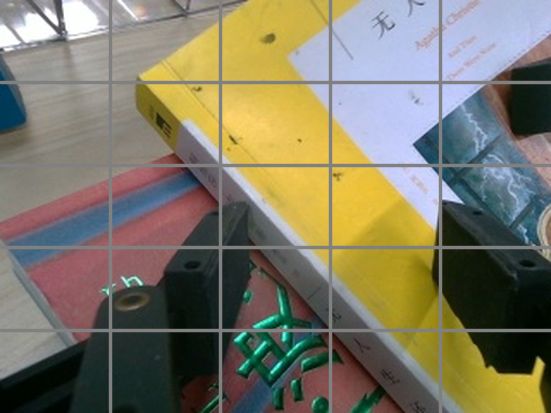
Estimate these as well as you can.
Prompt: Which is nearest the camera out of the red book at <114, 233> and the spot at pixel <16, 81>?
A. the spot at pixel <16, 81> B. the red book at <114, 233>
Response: B

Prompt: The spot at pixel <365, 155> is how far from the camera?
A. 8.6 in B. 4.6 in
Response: B

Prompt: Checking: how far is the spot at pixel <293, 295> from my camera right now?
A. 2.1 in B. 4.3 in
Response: B

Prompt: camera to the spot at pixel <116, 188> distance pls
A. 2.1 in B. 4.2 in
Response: B

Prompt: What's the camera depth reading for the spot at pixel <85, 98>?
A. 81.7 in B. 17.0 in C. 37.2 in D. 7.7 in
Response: D

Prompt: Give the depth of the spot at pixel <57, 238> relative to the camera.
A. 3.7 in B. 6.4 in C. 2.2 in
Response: A

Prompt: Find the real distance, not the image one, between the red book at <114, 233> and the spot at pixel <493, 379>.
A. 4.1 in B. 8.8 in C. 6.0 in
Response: A

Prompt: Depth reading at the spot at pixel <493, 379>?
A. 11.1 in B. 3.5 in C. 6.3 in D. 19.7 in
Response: B

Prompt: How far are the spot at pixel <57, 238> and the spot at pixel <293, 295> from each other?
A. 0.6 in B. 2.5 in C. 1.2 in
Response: B

